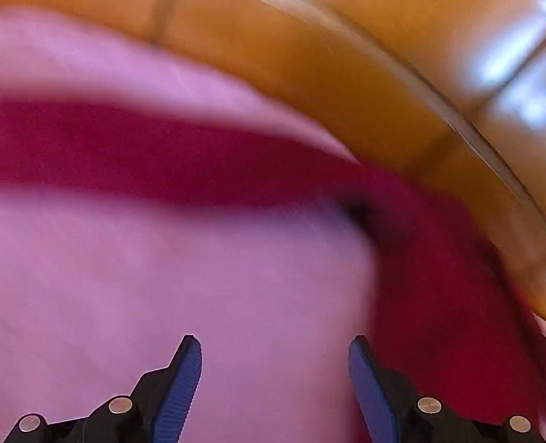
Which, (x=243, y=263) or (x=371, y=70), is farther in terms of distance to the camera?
(x=371, y=70)

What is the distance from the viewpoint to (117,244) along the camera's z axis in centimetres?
16.6

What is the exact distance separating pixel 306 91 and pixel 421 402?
0.381 meters

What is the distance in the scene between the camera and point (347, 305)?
0.747 ft

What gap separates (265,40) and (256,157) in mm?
183

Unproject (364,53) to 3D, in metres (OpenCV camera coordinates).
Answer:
(0.108, -0.205, 0.344)

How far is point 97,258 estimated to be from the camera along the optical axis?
0.154 meters

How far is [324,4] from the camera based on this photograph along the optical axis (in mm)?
309

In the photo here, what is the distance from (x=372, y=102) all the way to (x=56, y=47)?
14.80 inches

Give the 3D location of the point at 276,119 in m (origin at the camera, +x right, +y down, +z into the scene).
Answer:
(0.003, -0.111, 0.344)

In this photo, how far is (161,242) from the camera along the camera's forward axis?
0.182 metres

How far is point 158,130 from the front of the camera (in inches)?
9.32

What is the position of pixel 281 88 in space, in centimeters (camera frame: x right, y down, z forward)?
(1.0, -16.9, 38.7)

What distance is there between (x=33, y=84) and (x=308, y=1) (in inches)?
11.48

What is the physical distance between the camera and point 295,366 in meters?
0.175

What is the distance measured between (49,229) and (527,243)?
713 millimetres

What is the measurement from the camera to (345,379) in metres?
0.185

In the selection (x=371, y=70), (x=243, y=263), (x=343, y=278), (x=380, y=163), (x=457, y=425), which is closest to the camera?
(x=457, y=425)

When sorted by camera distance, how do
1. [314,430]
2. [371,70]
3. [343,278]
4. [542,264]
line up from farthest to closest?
[542,264] → [371,70] → [343,278] → [314,430]

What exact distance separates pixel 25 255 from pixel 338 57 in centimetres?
36.9

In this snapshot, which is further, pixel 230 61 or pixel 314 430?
pixel 230 61

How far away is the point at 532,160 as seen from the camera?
0.387 meters

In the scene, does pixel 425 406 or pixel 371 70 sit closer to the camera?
pixel 425 406
